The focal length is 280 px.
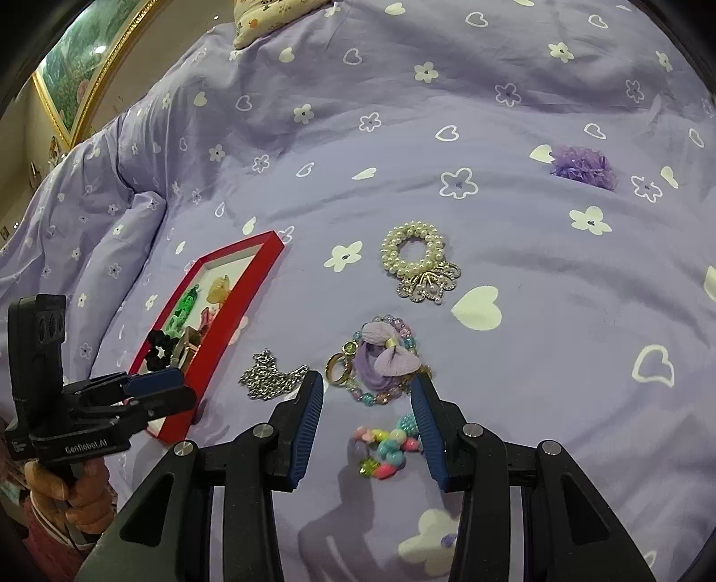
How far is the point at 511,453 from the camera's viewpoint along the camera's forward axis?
70mm

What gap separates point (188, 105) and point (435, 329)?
0.722m

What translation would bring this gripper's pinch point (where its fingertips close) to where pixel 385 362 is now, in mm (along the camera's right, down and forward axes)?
(13, -1, 45)

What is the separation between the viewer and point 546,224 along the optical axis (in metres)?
0.195

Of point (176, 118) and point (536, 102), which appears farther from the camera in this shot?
point (176, 118)

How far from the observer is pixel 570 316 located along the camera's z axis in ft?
0.482

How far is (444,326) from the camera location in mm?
188

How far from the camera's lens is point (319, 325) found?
0.235 m

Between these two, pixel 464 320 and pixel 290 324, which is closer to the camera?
pixel 464 320

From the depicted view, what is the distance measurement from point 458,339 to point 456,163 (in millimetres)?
234

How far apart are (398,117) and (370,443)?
1.526 feet

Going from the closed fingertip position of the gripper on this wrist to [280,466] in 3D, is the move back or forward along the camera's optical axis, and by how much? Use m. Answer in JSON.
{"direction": "back", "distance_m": 0.063}

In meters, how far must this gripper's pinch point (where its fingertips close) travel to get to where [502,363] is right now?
0.088

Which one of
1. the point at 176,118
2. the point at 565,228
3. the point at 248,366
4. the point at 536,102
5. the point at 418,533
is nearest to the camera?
the point at 418,533

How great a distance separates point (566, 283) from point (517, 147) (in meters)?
0.231

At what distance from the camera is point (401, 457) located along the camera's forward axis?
0.432 feet

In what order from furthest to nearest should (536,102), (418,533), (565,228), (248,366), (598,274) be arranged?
1. (536,102)
2. (248,366)
3. (565,228)
4. (598,274)
5. (418,533)

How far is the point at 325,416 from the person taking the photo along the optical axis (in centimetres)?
17.6

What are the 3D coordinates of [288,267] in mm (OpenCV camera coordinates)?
(-87, -46, 309)

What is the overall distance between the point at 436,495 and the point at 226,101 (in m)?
0.707

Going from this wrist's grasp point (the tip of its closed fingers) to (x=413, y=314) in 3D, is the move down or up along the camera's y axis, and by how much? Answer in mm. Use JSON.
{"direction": "up", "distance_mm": 31}

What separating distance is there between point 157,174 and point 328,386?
87.2 cm

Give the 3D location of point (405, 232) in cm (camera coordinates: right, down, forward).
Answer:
(3.8, -7.0, 24.7)

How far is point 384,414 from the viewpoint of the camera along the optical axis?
0.536ft

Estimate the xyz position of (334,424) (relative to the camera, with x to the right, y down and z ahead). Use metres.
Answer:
(-0.020, 0.077, 0.169)

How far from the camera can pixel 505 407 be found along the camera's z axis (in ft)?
0.445
